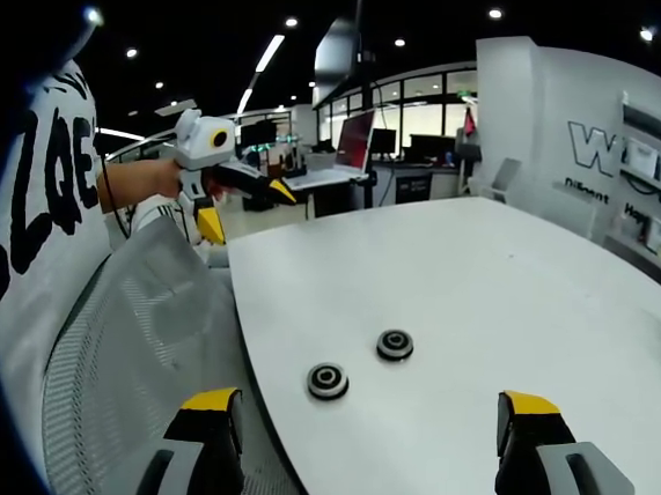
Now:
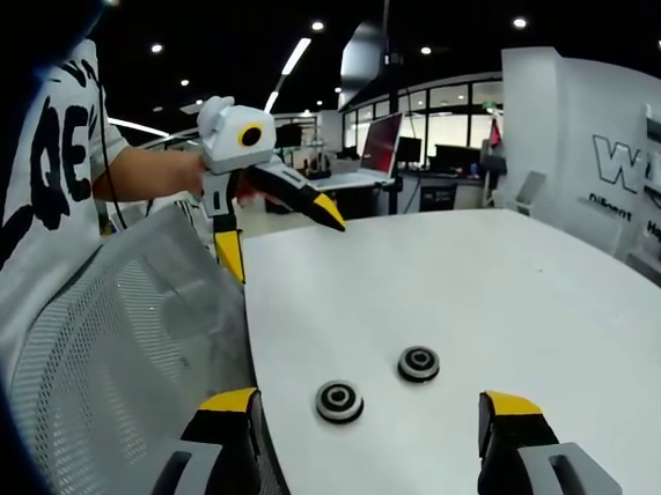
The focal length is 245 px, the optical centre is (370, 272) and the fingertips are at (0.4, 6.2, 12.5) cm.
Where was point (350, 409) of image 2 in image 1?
[337, 386]
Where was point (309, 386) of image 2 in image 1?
[300, 369]
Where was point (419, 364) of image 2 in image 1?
[395, 345]
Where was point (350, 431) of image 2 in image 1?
[338, 407]
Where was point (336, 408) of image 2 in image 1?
[325, 387]
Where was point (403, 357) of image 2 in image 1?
[380, 340]
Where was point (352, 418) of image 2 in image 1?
[339, 394]
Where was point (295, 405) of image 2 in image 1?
[289, 385]
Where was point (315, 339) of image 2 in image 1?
[301, 328]
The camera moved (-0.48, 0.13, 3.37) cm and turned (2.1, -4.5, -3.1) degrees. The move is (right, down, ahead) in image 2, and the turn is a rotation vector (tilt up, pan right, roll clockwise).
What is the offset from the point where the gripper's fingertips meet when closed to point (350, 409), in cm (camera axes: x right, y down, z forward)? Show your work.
Match in image 1: (337, 386)
Lens distortion: too large to triangulate
Depth by eye ≈ 18.8 cm
Right of the camera ≈ -1.8 cm
Down from the camera ≈ 11.9 cm
From the fingertips = (right, down, depth) - fingertips = (-1.8, 11.9, 18.8) - (0.4, 6.2, 12.5) = (-2.2, 5.7, 6.3) cm
Would the fingertips close on that exact spot? no
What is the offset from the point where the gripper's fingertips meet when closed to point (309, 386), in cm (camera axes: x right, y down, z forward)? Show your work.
Match in image 1: (300, 369)
Lens distortion: too large to triangulate
Depth by eye ≈ 22.5 cm
Right of the camera ≈ -6.2 cm
Down from the camera ≈ 11.7 cm
From the fingertips = (right, down, depth) - fingertips = (-6.2, 11.7, 22.5) - (0.4, 6.2, 12.5) = (-6.6, 5.5, 10.0) cm
Would the fingertips close on that exact spot? no
